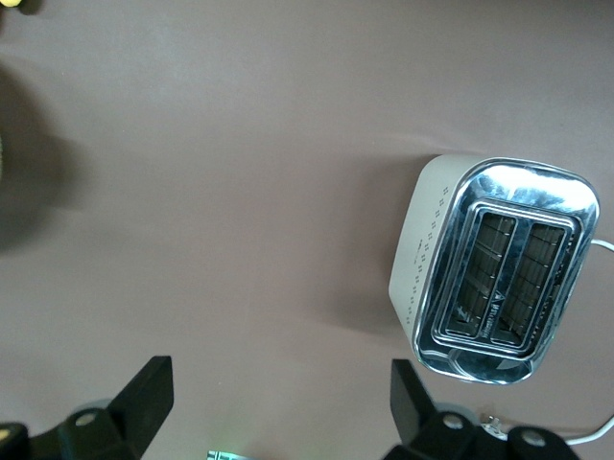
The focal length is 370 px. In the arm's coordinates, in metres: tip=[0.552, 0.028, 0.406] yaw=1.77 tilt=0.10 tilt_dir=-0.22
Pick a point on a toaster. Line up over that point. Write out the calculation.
Toaster: at (497, 232)
Going straight down, the gripper lands at: (310, 215)
Offset right in the image: about 0.205 m
Offset up in the image: about 0.008 m (measured in the arm's xy plane; from this camera angle, the point appears below the landing spot)
Image right, in the arm's axes = (cos(yaw), sin(yaw)) = (cos(1.77), sin(1.77)) = (-0.198, 0.980)
Image up, in the arm's axes = (-sin(yaw), cos(yaw)) = (-0.980, -0.198)
Move = offset right * image right + offset up * image up = 0.205 * (-0.198, 0.980) + 0.008 * (-0.980, -0.198) = (-0.048, 0.199) m
New position = tip + move = (0.552, 0.028) + (-0.048, 0.199) = (0.504, 0.227) m
Length of the move = sqrt((-0.048)^2 + 0.199^2) = 0.205 m
Lined up before moving (within 0.02 m)? 0.205 >= 0.02, so no
